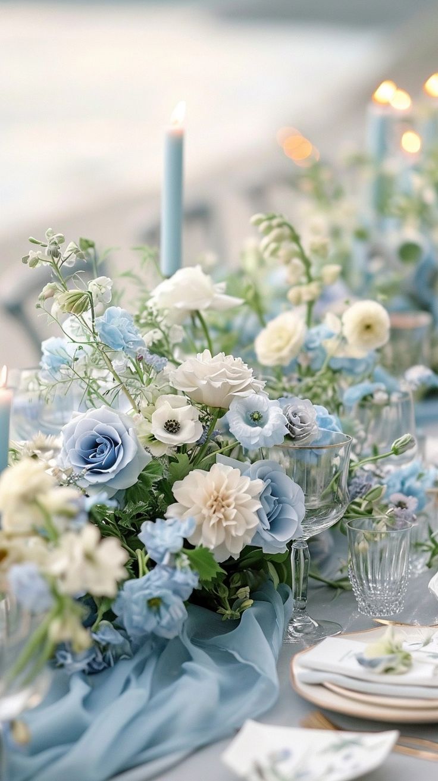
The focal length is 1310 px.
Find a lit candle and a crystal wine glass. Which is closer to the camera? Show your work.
Lit candle: at (172, 194), depth ≈ 125.9 cm
Crystal wine glass: at (318, 517), depth ≈ 104.3 cm
Compare the depths: 104.3 < 125.9
Closer: crystal wine glass
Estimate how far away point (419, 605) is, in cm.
111.0
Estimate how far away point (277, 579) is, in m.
1.06
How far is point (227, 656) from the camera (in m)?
1.00
